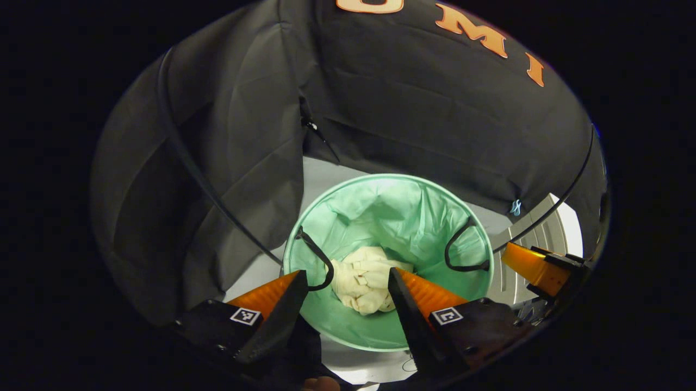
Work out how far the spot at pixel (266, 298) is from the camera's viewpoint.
About 87 millimeters from the camera.
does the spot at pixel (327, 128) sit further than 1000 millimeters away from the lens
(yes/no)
no
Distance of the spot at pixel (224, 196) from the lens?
Estimated at 540 millimeters.
